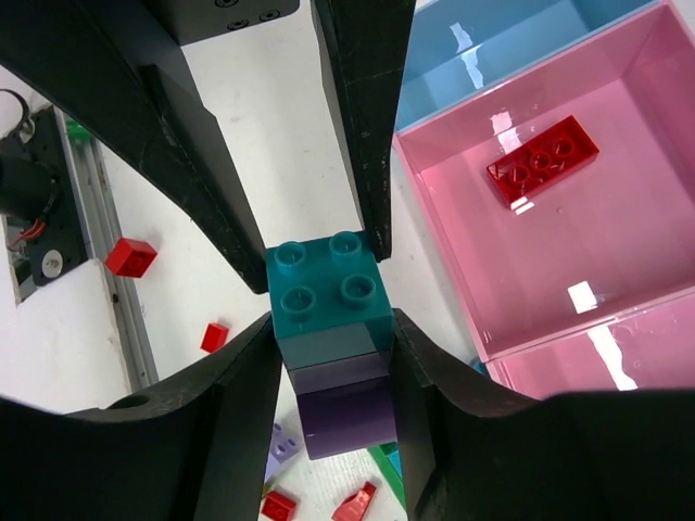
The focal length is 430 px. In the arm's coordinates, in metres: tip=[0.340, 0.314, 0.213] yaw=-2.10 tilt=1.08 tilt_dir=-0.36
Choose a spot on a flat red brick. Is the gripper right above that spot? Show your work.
Flat red brick: at (541, 160)
Where the gripper would land: (334, 318)
Error right in the picture ≈ 0.094 m
Error up in the picture ≈ 0.111 m
Picture right, in the arm's axes = (cos(yaw), sin(yaw)) = (cos(-2.10), sin(-2.10)) = (-0.505, -0.863)
Picture up, in the arm's axes = (-sin(yaw), cos(yaw)) = (0.863, -0.505)
Move = error right * picture right + error up * picture up = 0.094 * (-0.505, -0.863) + 0.111 * (0.863, -0.505) = (0.048, -0.137) m
Goal = tip + move = (0.340, 0.314) + (0.048, -0.137) = (0.388, 0.177) m
Distance to move = sqrt(0.048^2 + (-0.137)^2) = 0.145 m
Lined up (within 0.02 m)? 0.145 >= 0.02, so no
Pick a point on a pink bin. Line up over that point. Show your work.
Pink bin: at (608, 244)
Where the gripper would land: (334, 318)
Error right in the picture ≈ 0.132 m
Error up in the picture ≈ 0.053 m
Picture right, in the arm's axes = (cos(yaw), sin(yaw)) = (cos(-2.10), sin(-2.10)) = (-0.505, -0.863)
Picture up, in the arm's axes = (-sin(yaw), cos(yaw)) = (0.863, -0.505)
Move = error right * picture right + error up * picture up = 0.132 * (-0.505, -0.863) + 0.053 * (0.863, -0.505) = (-0.021, -0.141) m
Goal = tip + move = (0.340, 0.314) + (-0.021, -0.141) = (0.319, 0.173) m
Distance to move = sqrt((-0.021)^2 + (-0.141)^2) = 0.143 m
Lined up already (within 0.02 m)? 0.143 >= 0.02, so no
